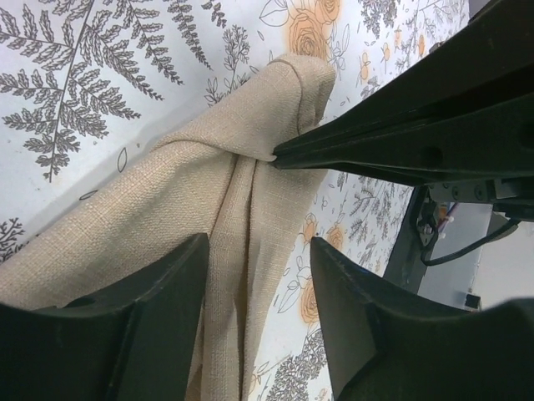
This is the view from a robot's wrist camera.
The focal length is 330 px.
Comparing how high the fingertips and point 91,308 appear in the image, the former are higher.
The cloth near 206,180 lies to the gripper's left.
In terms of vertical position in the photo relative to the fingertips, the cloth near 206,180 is further up.
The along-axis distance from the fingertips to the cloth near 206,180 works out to 2.0 cm.
